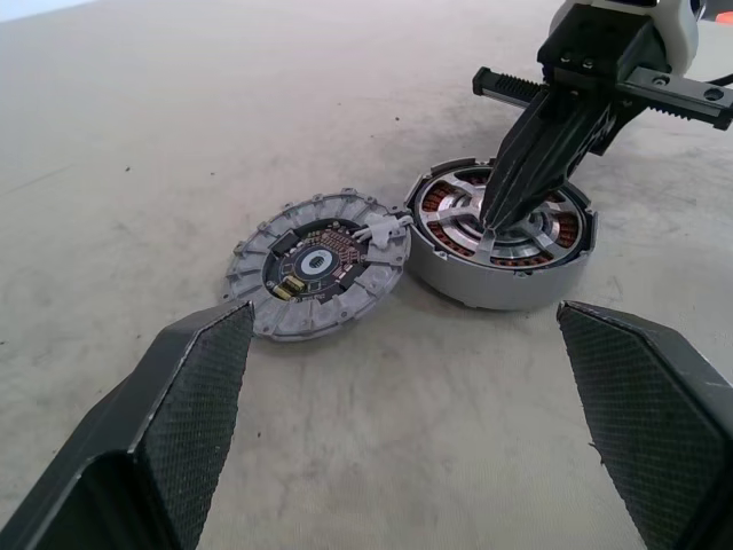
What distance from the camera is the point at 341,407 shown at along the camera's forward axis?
0.18m

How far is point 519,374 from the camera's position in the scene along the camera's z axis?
19.4cm

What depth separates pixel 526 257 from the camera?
8.09 inches

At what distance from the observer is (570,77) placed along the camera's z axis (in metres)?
0.20

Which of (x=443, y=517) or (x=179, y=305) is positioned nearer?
(x=443, y=517)

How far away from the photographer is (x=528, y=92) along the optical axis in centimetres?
23.6

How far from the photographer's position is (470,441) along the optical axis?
17.4 cm

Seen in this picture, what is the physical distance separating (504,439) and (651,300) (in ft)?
0.36

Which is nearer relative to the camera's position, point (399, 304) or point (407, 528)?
point (407, 528)

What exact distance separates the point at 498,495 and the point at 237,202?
0.21 meters

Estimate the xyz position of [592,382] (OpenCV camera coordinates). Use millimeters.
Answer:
(44, 22, 90)

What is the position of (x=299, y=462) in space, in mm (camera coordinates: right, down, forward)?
(-27, 71, 169)

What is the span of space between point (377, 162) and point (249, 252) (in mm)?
124

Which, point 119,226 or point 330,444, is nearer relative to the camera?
point 330,444

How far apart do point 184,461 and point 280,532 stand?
0.337 ft

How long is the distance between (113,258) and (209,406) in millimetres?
209

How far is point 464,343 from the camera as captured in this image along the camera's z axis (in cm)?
20.4

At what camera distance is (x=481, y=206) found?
0.22 metres

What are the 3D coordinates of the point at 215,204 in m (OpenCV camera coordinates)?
(-0.096, -0.043, 0.277)

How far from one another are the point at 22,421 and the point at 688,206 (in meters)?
0.36

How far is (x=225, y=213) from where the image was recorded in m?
0.27
